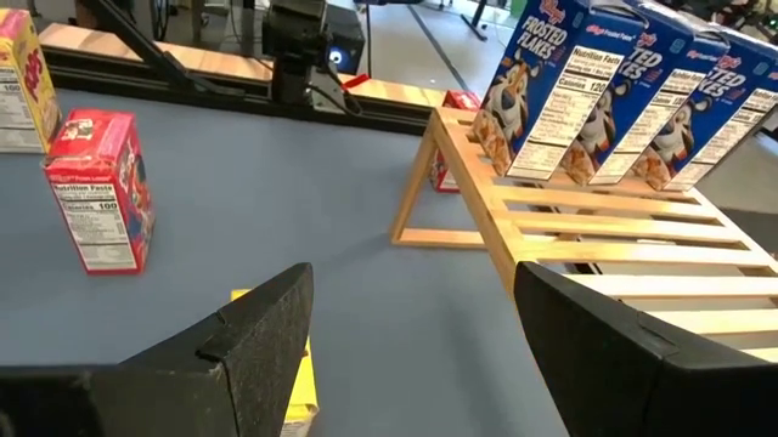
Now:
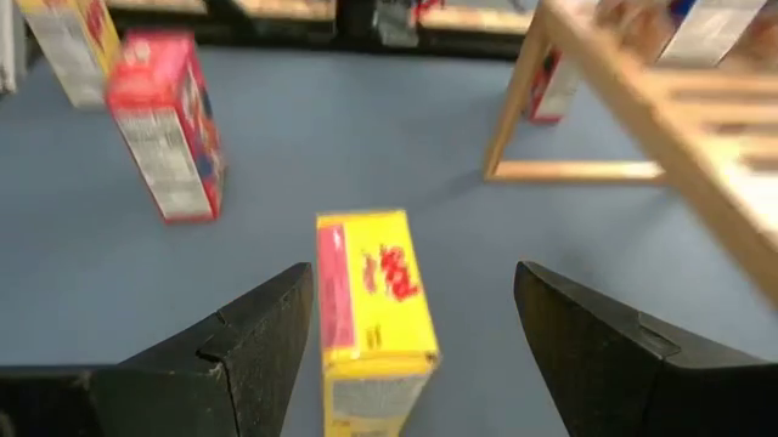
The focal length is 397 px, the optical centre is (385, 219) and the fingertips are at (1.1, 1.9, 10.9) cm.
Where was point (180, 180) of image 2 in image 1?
[108, 239]
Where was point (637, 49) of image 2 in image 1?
[493, 164]
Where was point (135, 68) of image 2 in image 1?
[76, 141]
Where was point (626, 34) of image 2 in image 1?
[488, 150]
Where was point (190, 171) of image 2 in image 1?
[119, 232]
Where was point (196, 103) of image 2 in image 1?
[131, 170]
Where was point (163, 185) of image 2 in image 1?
[91, 243]
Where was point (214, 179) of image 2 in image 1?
[142, 236]
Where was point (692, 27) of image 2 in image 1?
[525, 156]
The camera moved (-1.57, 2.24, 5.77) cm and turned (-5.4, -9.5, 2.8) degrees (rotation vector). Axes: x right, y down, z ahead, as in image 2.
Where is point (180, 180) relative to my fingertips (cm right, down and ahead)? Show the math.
Match in image 1: (108, 239)
Lens distortion: small
Corrected for the turn = (108, 239) rotated by (5.4, 9.5, -2.8) degrees = (197, 212)
Disparity in y = 212 − 180 = 32 px
Pixels from centre = 212 − 219 = -7 px
Depth = (focal length × move down − pixels from centre × move ahead) / disparity = (397 × 2.24 − (-7) × 5.77) / 32 = (889.28 − (-40.39)) / 32 = 929.67 / 32 = 29.1 cm
Right of the camera = (x − centre x) × depth / focal length = (180 − 385) × 29.1 / 397 = -15.0 cm
Down from the camera = (y − centre y) × depth / focal length = (180 − 219) × 29.1 / 397 = -2.9 cm
Offset = (right, down, depth) − fingertips = (-15.0, -2.9, 29.1) − (1.1, 1.9, 10.9) = (-16.1, -4.8, 18.2) cm
Between the fingers? no
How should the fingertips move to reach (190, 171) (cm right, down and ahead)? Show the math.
Match in image 1: (119, 232)
Lens distortion: small
Corrected for the turn = (119, 232) rotated by (5.4, 9.5, -2.8) degrees = (206, 205)
Disparity in y = 205 − 171 = 34 px
Pixels from centre = 205 − 219 = -14 px
Depth = (focal length × move down − pixels from centre × move ahead) / disparity = (397 × 2.24 − (-14) × 5.77) / 34 = (889.28 − (-80.78)) / 34 = 970.06 / 34 = 28.5 cm
Right of the camera = (x − centre x) × depth / focal length = (190 − 385) × 28.5 / 397 = -14.0 cm
Down from the camera = (y − centre y) × depth / focal length = (171 − 219) × 28.5 / 397 = -3.4 cm
Offset = (right, down, depth) − fingertips = (-14.0, -3.4, 28.5) − (1.1, 1.9, 10.9) = (-15.1, -5.3, 17.6) cm
Between the fingers? no
